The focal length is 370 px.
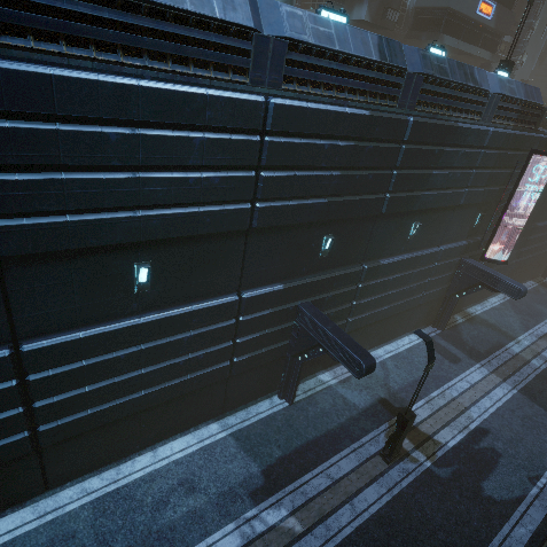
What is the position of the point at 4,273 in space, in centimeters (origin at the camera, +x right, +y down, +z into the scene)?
(-567, -2, 801)

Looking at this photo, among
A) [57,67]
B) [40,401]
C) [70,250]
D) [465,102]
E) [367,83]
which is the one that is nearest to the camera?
[57,67]

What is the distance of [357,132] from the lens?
11.3 meters

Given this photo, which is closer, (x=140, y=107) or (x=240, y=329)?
(x=140, y=107)

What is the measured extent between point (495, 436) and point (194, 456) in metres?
13.0

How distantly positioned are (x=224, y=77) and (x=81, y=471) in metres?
12.6

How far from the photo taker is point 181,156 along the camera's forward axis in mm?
8631

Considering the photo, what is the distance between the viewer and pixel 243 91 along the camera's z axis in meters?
9.11

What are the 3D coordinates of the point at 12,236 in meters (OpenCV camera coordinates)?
(-5.21, -0.75, 7.55)

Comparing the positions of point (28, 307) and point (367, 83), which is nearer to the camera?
point (28, 307)

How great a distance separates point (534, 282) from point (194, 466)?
106 ft

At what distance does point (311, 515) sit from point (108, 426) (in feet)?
23.5

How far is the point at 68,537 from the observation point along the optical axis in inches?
430

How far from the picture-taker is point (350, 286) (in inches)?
617

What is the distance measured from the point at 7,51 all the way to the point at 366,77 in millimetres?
9317

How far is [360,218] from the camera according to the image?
13929 millimetres

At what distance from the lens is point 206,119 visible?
852cm

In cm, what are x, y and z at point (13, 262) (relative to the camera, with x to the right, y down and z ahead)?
(-548, -26, 800)

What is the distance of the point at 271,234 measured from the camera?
11738 millimetres

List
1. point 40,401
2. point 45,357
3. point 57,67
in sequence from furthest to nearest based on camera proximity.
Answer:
point 40,401 → point 45,357 → point 57,67

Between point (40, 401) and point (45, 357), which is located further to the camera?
point (40, 401)

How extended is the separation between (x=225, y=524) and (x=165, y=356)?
5567 mm

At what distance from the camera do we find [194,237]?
33.5 feet
